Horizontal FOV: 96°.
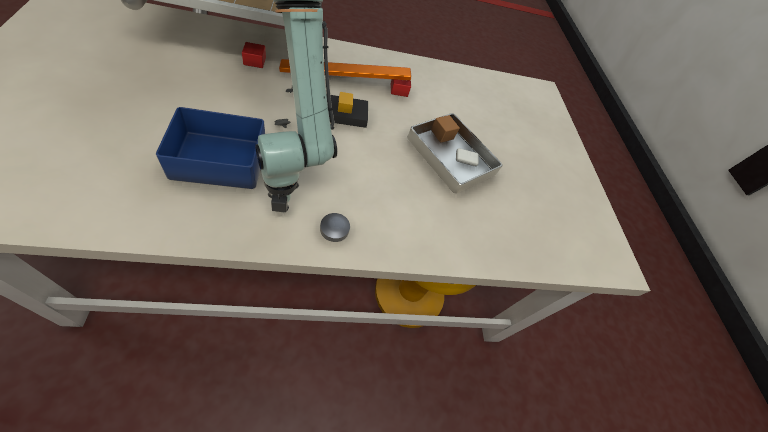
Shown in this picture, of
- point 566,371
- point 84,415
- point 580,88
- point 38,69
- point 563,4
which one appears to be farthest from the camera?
point 563,4

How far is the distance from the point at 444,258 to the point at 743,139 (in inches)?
88.12

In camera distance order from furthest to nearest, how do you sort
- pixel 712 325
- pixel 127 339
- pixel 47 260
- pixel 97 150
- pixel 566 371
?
pixel 712 325 → pixel 566 371 → pixel 47 260 → pixel 127 339 → pixel 97 150

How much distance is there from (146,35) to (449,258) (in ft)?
3.679

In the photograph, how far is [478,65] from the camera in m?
2.810

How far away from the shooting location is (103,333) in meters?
1.265

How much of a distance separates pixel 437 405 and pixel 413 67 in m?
1.294

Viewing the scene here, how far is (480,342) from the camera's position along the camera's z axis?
5.085 feet

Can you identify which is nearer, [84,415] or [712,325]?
[84,415]

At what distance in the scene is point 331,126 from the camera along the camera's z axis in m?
0.684

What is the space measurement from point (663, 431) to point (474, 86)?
5.477 feet

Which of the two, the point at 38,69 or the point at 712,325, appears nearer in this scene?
the point at 38,69

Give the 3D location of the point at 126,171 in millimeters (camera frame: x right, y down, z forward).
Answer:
(-592, -102, 804)

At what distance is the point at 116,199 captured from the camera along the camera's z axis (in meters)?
0.762

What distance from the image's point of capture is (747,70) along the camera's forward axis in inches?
77.92

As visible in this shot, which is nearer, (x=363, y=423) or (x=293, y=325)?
(x=363, y=423)

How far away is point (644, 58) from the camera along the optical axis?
2.642 m

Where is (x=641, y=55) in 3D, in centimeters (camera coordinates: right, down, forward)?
(196.7, -122.6, 267.0)

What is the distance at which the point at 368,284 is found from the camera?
62.45 inches

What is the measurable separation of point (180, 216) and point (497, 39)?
3.180m

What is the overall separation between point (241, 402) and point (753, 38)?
10.353 feet

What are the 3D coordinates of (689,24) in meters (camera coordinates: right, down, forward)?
(2.037, -1.277, 2.331)

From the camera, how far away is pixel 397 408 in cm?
133.6
